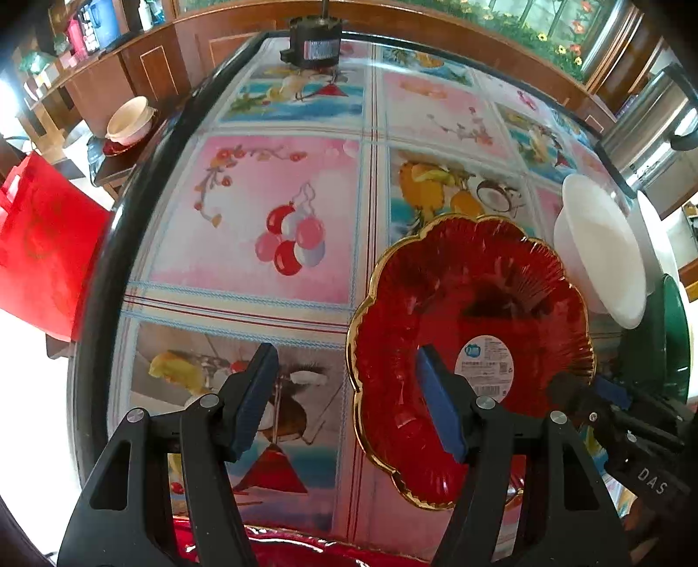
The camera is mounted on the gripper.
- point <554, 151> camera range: 22.8 centimeters
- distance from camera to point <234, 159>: 16.8 centimeters
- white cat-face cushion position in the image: not in view
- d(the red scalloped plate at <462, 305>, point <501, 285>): 3.2 centimeters
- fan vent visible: no
